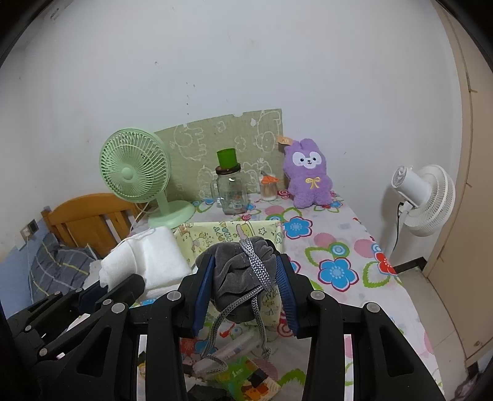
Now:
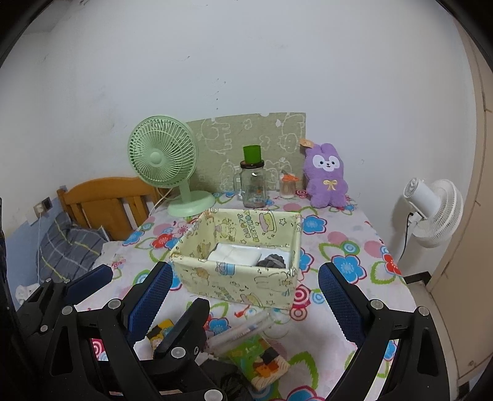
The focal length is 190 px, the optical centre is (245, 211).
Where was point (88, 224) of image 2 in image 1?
[75, 243]
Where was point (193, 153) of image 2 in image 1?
[165, 164]
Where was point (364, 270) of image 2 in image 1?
[356, 274]
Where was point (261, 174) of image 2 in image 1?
[238, 178]
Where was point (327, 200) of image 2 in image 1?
[311, 198]
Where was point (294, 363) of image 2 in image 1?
[285, 382]
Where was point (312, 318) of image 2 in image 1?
hidden
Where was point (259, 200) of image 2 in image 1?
[239, 205]
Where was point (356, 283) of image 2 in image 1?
[347, 289]
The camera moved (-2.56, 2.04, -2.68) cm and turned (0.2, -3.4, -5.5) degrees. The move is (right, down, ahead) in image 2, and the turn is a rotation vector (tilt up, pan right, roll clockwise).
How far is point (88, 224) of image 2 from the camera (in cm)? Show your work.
Same point in image 1: (75, 243)
Lens distortion: too large to triangulate
Depth by eye ~ 91.8 cm
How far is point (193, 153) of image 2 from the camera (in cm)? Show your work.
Same point in image 1: (165, 164)
Lens distortion: too large to triangulate
Depth by eye ~ 48.0 cm
